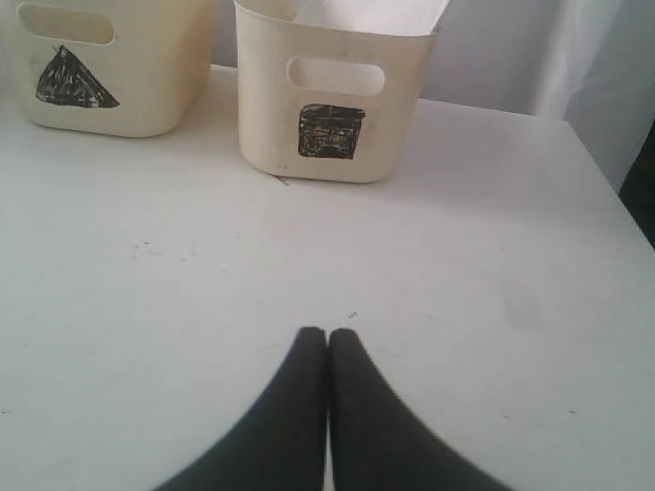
Which is further off, the surface at column 400, row 441 or the surface at column 29, row 408? Answer: My answer is the surface at column 29, row 408.
From the camera, how far is the surface at column 222, row 425 (cm)? Round it. Answer: The depth is 29 centimetres.
How distant is the surface at column 111, row 476 from the surface at column 400, row 441 (cm)? Round it. Answer: That's roughly 23 centimetres.
Depth check: which is nearer the camera, the surface at column 78, row 432 or the surface at column 510, row 68? Answer: Closer: the surface at column 78, row 432
Would you say the surface at column 111, row 476 lies more than 56 centimetres from where the camera is? Return a boolean. Answer: False
depth from camera for the surface at column 342, row 91
Use cm. Round it. Answer: I'd say 44 centimetres.
